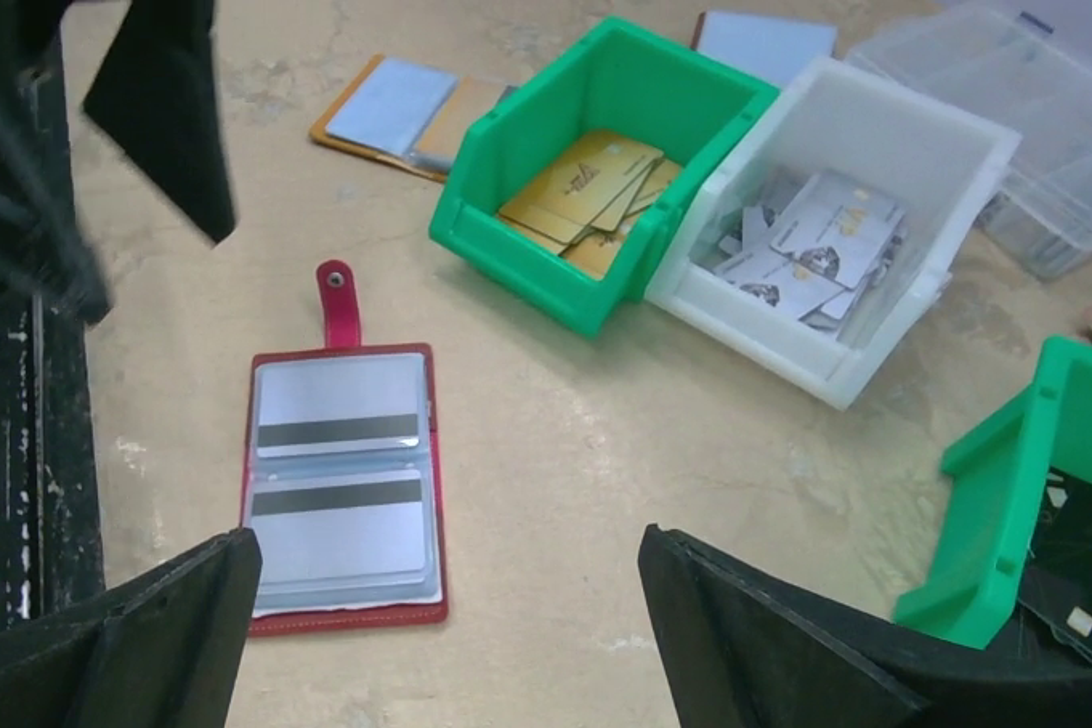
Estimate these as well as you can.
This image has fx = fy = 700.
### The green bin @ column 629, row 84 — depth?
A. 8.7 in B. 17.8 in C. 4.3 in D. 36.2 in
B

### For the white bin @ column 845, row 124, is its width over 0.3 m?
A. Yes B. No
B

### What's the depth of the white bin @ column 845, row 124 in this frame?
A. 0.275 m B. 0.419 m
B

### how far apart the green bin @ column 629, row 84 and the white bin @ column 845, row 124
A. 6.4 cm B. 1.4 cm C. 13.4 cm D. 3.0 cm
C

